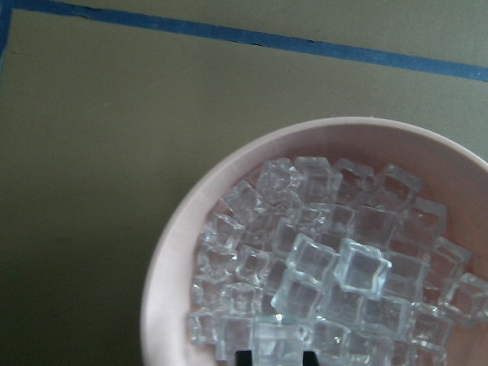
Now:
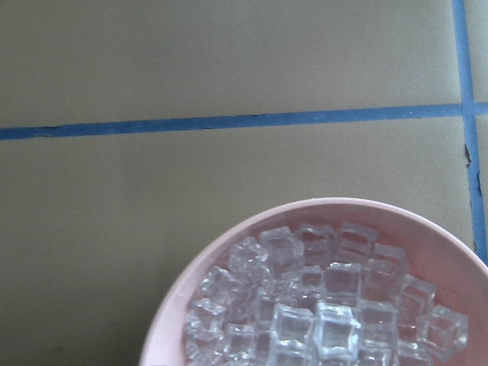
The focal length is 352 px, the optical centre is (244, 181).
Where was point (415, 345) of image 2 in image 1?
[434, 307]
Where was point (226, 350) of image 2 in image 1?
[237, 270]
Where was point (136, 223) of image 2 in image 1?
[163, 129]
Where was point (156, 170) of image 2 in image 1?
[194, 78]
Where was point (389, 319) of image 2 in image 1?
[416, 272]
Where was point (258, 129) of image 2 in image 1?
[311, 56]
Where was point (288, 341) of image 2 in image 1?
[304, 274]
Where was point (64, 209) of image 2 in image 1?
[90, 99]
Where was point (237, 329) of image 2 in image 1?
[253, 252]
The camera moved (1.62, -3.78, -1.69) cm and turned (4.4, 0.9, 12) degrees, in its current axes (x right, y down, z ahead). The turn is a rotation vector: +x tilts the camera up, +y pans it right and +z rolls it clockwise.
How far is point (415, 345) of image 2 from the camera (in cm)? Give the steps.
Match in image 1: (434, 307)
Lens distortion: small
Corrected for the turn = (434, 307) rotated by (-4.4, -0.9, -12) degrees = (457, 294)
Shift in y = 294 - 345 = -51 px
Pixels from centre = 294 - 181 = 113 px
Depth = (focal length * move down - pixels from centre * move ahead) / shift = (352 * (-3.78) - 113 * (-1.69)) / (-51) = (-1330.56 - (-190.97)) / (-51) = -1139.59 / (-51) = 22.3 cm
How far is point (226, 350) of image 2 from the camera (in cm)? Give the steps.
Match in image 1: (237, 270)
Lens distortion: small
Corrected for the turn = (237, 270) rotated by (-4.4, -0.9, -12) degrees = (253, 299)
Shift in y = 299 - 350 = -51 px
Pixels from centre = 299 - 181 = 118 px
Depth = (focal length * move down - pixels from centre * move ahead) / shift = (352 * (-3.78) - 118 * (-1.69)) / (-51) = (-1330.56 - (-199.42)) / (-51) = -1131.14 / (-51) = 22.2 cm
